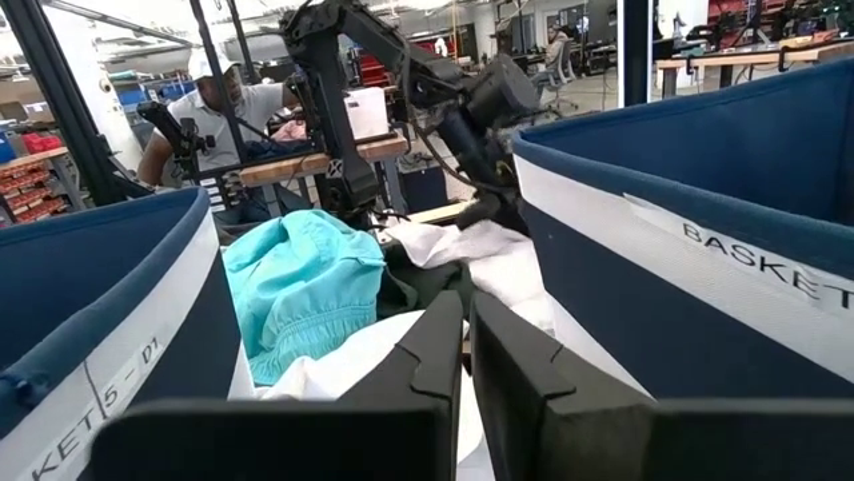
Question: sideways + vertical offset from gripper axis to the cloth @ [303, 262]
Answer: You'd move 0.143 m to the left and 0.130 m down.

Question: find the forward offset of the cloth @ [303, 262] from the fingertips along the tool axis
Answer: About 0.333 m, forward only.

